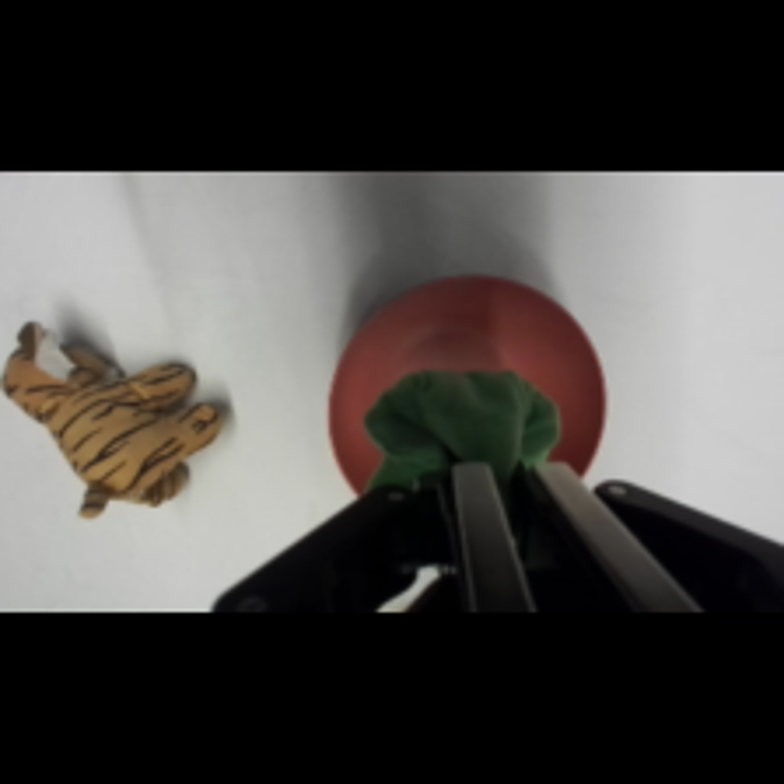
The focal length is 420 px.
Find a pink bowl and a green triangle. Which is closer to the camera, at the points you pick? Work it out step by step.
Pink bowl: at (565, 372), depth ≈ 28.7 cm
Green triangle: at (460, 425), depth ≈ 14.0 cm
Depths: 14.0 < 28.7
Closer: green triangle
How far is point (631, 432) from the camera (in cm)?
33.1
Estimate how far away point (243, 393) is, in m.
0.323
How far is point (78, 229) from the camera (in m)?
0.295
